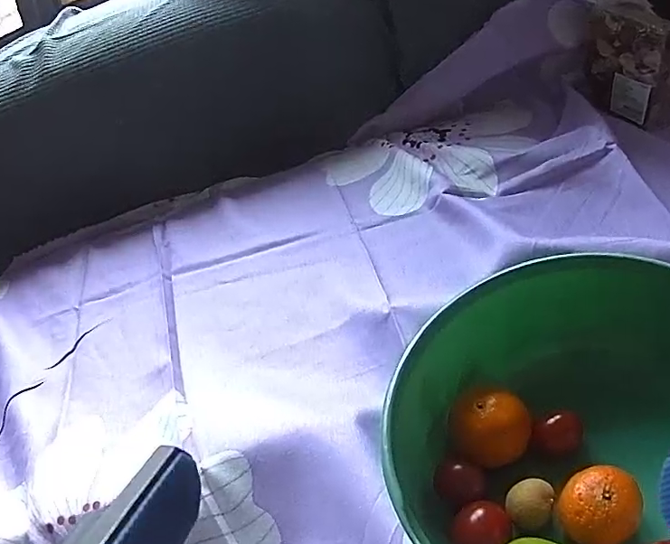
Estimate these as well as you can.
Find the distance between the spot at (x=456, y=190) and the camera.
The spot at (x=456, y=190) appears at a camera distance of 0.454m.
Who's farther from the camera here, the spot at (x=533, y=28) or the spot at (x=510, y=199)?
When the spot at (x=533, y=28) and the spot at (x=510, y=199) are compared by camera distance, the farther is the spot at (x=533, y=28).
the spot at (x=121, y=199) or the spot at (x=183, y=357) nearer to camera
Comparing how far the spot at (x=121, y=199) and the spot at (x=183, y=357) are from the camera, the nearer is the spot at (x=183, y=357).
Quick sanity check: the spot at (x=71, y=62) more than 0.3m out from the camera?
Yes
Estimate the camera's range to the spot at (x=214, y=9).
The spot at (x=214, y=9) sits 0.548m from the camera.
